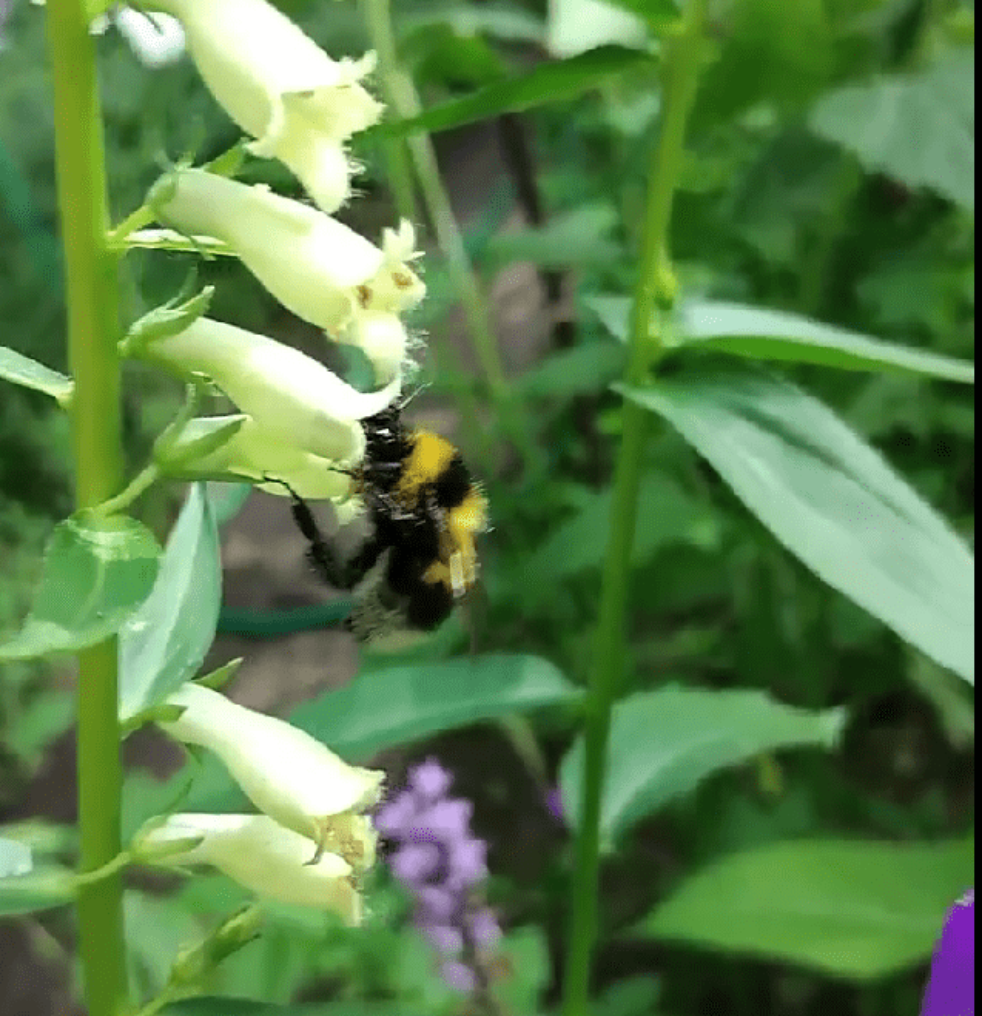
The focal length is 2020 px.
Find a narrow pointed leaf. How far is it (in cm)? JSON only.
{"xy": [831, 503], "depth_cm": 19.2}
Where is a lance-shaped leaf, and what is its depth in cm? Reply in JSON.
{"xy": [783, 339], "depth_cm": 19.0}
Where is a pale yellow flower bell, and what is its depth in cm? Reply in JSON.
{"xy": [295, 247], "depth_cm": 15.3}
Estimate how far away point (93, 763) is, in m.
0.158
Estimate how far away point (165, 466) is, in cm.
15.4
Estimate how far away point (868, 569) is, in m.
0.185
